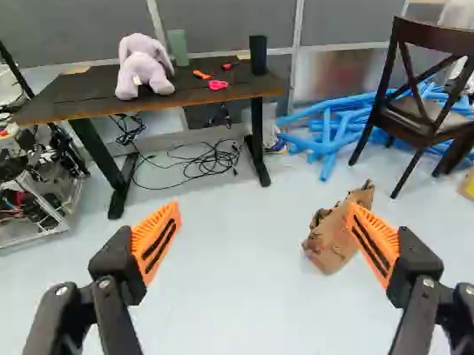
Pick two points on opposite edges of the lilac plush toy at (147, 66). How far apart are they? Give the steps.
Physical span ≈ 22.8 cm
Edge pixels: (119, 66), (172, 66)
Apparent span = 172 - 119 = 53 px
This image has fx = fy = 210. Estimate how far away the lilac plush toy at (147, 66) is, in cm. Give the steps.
Distance from the camera = focal length * physical span / apparent span = 210 * 22.8 / 53 = 90.3 cm
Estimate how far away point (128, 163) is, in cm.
148.6
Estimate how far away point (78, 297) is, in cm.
10.2
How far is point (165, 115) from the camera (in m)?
1.514
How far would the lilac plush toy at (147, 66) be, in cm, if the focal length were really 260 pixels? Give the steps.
Distance from the camera = focal length * physical span / apparent span = 260 * 22.8 / 53 = 111.8 cm
